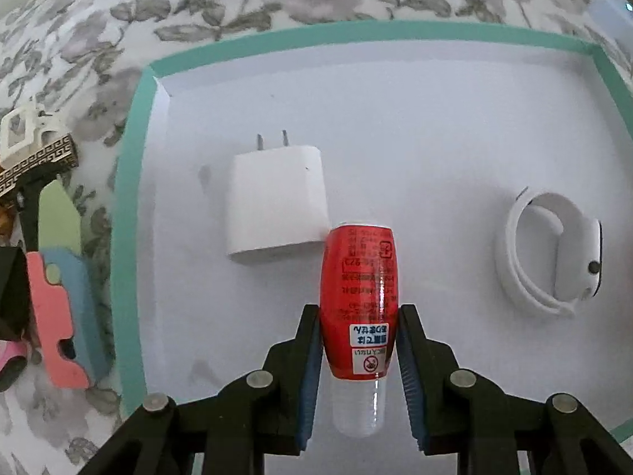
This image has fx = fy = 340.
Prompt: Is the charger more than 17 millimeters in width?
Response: yes

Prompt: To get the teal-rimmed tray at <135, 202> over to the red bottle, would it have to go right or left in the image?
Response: right

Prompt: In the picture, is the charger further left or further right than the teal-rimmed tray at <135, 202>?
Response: right

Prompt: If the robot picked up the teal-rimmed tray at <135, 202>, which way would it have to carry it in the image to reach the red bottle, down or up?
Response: down

